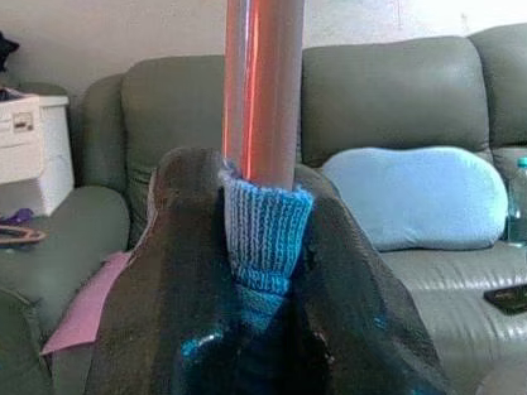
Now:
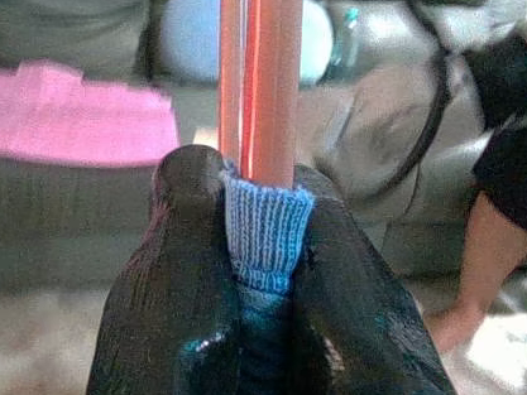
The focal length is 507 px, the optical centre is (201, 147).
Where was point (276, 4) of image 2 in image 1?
moved
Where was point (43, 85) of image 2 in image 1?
hidden
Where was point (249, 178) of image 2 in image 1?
on the gripper
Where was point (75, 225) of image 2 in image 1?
out of view
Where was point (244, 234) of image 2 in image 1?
moved
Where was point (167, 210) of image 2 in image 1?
on the gripper
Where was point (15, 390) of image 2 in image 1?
out of view
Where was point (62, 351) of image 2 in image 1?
out of view
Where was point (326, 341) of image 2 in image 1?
on the gripper
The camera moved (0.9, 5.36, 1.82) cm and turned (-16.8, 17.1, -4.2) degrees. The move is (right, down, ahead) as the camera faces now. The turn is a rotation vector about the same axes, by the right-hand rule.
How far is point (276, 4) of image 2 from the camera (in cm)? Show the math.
Match in image 1: it moved, so can't triangulate
Estimated depth: about 6.6 cm
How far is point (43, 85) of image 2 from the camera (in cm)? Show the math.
Match in image 1: hidden, so can't triangulate
Estimated depth: about 118.2 cm
